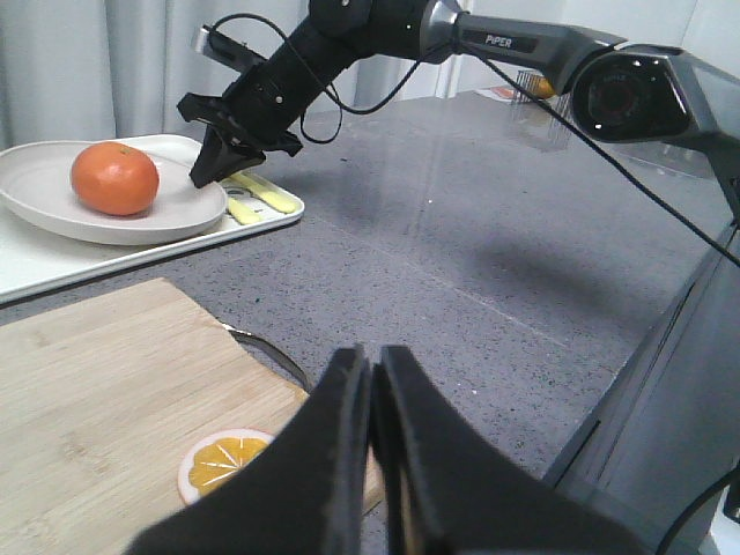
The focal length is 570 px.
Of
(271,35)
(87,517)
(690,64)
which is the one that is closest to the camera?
(87,517)

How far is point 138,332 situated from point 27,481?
4.71 inches

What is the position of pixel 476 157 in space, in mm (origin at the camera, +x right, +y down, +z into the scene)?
(168, -149, 899)

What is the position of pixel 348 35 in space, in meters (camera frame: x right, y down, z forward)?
(-0.020, -0.191, 0.502)

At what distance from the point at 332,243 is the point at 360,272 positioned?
0.058 m

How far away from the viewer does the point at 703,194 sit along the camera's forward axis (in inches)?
35.56

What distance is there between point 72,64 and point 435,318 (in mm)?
520

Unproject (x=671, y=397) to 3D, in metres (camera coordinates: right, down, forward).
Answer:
(0.551, 0.267, 1.051)

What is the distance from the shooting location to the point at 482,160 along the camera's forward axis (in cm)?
89.1

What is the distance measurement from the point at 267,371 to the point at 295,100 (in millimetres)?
285

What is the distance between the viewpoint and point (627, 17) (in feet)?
4.239

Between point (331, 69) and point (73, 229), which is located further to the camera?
point (331, 69)

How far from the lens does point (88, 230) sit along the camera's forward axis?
45.7 centimetres

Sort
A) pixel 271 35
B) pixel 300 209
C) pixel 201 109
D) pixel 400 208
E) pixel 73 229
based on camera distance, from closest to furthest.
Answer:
pixel 73 229
pixel 201 109
pixel 300 209
pixel 400 208
pixel 271 35

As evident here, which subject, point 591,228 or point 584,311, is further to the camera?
point 591,228

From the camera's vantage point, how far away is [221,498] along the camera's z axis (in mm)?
66

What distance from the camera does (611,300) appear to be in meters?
0.548

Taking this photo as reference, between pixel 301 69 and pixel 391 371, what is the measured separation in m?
0.461

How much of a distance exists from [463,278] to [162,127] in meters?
0.488

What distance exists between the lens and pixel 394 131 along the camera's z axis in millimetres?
972

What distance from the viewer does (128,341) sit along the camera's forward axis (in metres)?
0.371

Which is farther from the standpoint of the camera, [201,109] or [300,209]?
[300,209]

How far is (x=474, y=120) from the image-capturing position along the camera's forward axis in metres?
1.117
